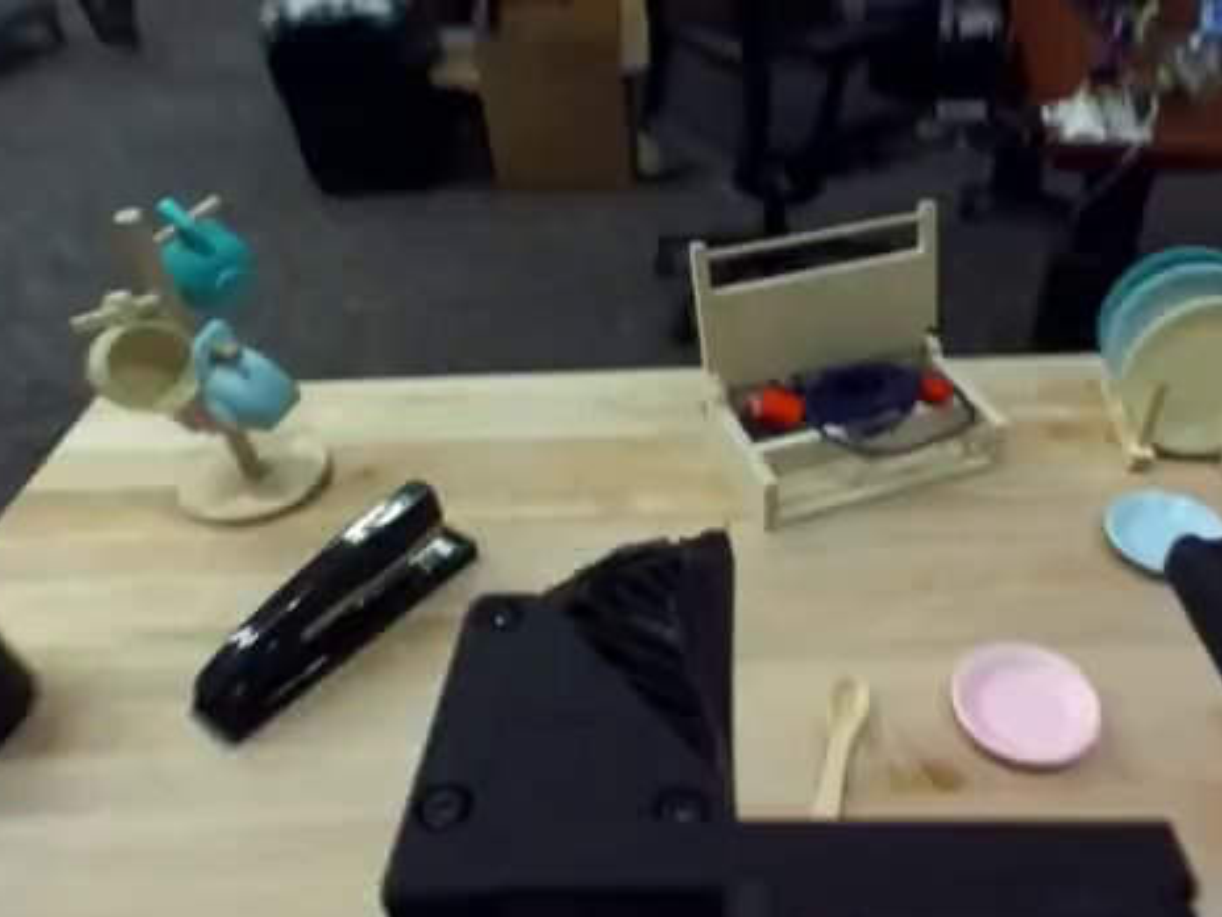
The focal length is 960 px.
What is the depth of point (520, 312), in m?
2.44
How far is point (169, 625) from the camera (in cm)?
58.6
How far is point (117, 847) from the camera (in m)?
0.48
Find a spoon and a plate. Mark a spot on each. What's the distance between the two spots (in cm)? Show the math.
Spoon: at (841, 744), depth: about 51.3 cm
Plate: at (1023, 704), depth: about 52.7 cm
Difference in the image plane: about 10.3 cm
Depth difference = 52.7 - 51.3 = 1.4 cm
Total distance = sqrt(difference in the image plane^2 + depth difference^2) = sqrt(10.3^2 + 1.4^2) = 10.4 cm
